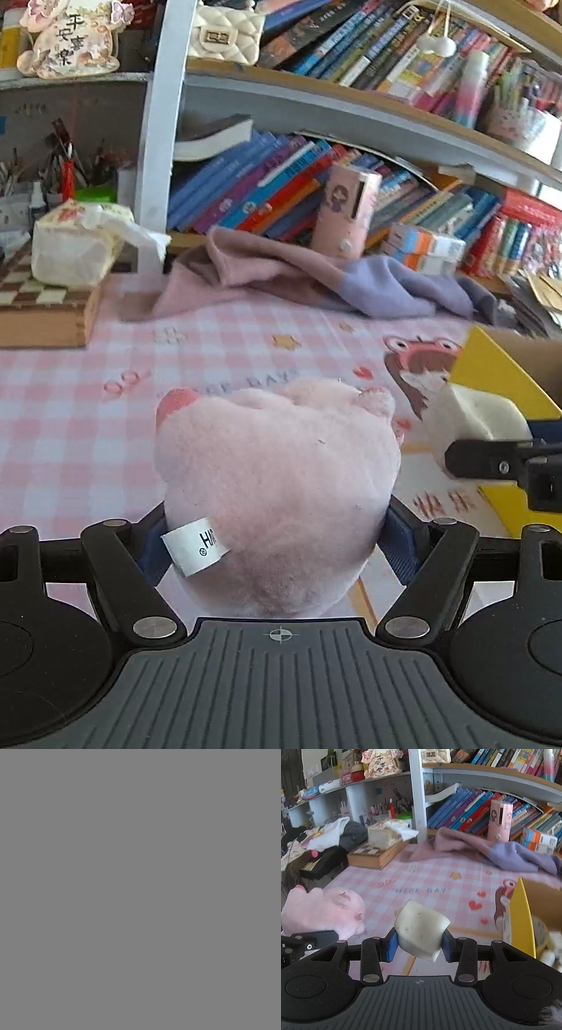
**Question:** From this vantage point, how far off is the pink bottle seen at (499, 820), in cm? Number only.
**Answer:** 47.4

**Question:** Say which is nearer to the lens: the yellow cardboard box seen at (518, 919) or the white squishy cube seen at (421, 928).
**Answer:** white squishy cube

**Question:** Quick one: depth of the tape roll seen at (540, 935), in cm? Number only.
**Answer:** 25.4

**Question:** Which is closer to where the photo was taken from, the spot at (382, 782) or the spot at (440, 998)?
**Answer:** spot at (440, 998)

